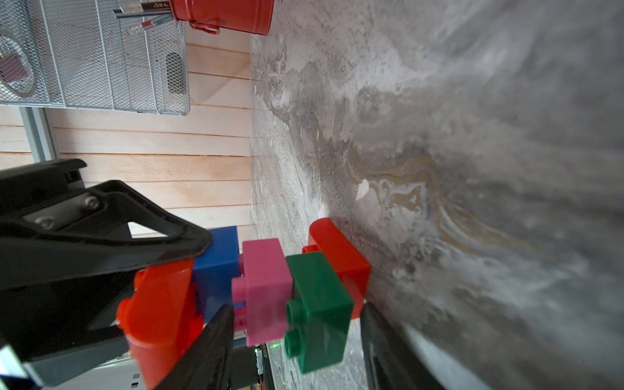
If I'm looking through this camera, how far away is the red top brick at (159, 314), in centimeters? About 8.0 cm.
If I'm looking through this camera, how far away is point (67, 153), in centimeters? About 47.7 cm.
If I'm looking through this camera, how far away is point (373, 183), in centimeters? About 9.9 cm.
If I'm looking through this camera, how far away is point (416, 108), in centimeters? About 7.5 cm.
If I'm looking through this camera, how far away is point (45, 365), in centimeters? About 9.5 cm.
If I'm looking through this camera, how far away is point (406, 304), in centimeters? About 8.4 cm.
